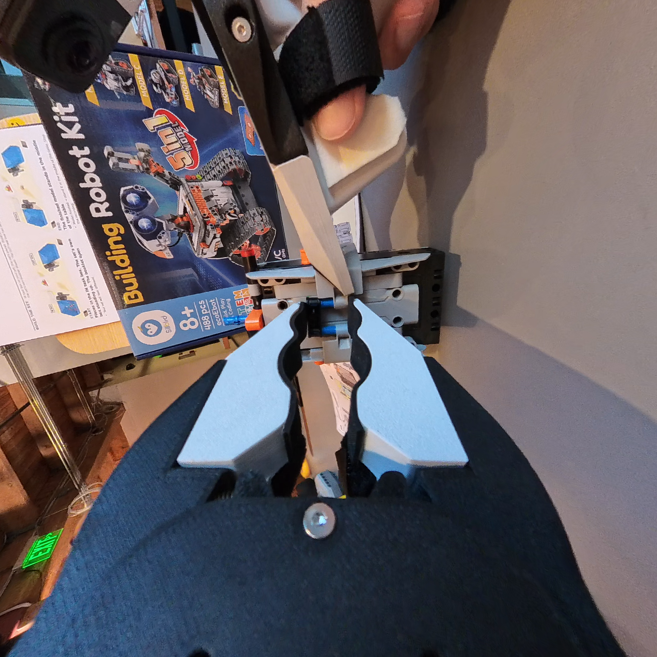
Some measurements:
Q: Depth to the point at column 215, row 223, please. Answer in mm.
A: About 350 millimetres from the camera.
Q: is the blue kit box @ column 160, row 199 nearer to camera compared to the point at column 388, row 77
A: No.
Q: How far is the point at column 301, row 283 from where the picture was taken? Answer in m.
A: Looks like 0.149 metres.
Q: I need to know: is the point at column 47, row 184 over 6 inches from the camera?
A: Yes.
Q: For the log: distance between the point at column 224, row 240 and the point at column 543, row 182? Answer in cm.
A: Just about 33.7 centimetres.
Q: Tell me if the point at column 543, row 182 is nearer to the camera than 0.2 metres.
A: Yes.
